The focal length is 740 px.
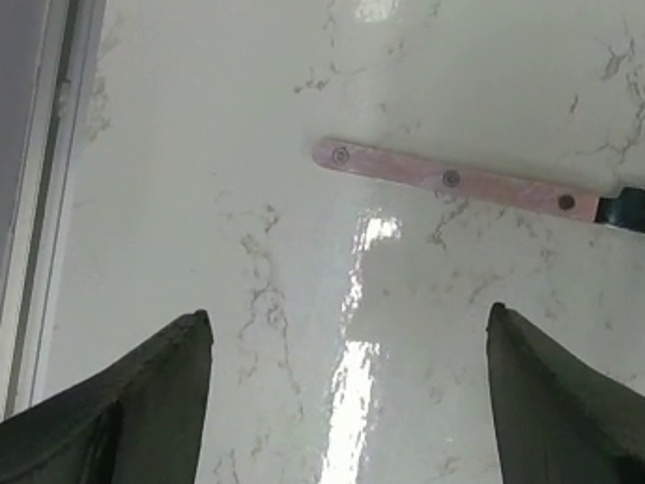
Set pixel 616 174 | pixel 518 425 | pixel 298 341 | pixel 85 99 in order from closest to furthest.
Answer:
1. pixel 518 425
2. pixel 616 174
3. pixel 298 341
4. pixel 85 99

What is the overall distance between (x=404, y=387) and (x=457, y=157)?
98 mm

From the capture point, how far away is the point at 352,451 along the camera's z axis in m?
0.309

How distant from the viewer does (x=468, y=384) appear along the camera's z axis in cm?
30.0

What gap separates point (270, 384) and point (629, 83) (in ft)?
0.632

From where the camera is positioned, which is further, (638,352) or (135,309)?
(135,309)

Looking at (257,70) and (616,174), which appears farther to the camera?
(257,70)

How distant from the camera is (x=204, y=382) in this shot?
14.3cm

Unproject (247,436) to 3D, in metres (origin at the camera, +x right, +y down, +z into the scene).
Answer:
(-0.032, 0.083, 0.316)

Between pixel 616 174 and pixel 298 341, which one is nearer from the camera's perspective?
pixel 616 174

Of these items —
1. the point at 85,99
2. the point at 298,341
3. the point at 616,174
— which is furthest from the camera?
the point at 85,99

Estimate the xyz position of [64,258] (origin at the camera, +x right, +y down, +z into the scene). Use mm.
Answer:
(-114, 7, 329)

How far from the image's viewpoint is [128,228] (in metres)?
0.323

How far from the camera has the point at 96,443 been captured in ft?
0.281

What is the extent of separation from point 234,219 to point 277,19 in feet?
0.284

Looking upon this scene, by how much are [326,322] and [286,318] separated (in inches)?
0.66

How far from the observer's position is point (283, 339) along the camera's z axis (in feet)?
1.027

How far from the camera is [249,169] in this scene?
1.029 ft

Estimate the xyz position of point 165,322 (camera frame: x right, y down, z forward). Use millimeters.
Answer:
(-68, 35, 322)

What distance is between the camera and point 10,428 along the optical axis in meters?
0.089

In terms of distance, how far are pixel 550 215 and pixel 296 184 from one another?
0.346 ft

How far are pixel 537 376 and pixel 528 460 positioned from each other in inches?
0.61

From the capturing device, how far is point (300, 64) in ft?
1.014
